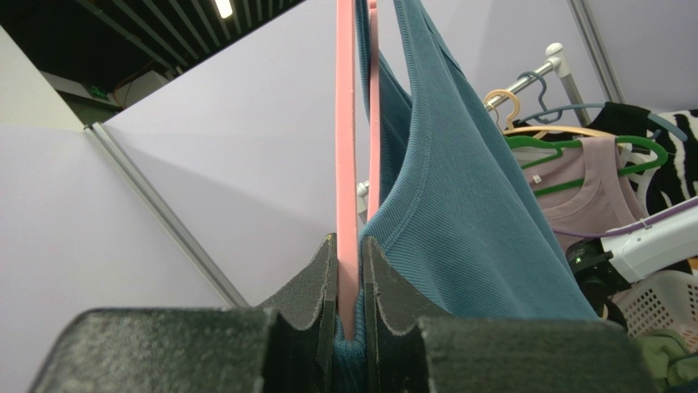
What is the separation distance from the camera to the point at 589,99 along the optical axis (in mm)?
1027

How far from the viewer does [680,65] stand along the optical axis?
2.828 ft

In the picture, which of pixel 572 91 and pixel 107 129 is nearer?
pixel 572 91

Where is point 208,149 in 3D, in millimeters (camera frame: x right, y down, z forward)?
(-344, -119, 832)

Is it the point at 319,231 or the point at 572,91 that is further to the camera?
the point at 319,231

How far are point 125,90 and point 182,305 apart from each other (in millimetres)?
3980

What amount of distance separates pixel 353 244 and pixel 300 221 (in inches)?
31.17

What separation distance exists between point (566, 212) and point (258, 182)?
0.670 m

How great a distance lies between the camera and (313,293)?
0.085m

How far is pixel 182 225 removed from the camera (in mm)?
840

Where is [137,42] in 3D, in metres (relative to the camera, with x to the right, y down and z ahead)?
(-2.108, -1.532, 3.407)

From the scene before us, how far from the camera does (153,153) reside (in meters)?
0.809

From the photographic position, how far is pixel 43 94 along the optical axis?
50.16 inches

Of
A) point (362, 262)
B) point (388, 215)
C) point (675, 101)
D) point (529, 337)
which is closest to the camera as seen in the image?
point (529, 337)

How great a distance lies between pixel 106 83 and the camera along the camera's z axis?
3.538 m

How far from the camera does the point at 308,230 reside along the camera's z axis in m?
0.906

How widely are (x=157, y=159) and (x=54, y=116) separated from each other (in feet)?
2.554

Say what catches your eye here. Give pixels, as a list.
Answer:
- pink hanger (347,164)
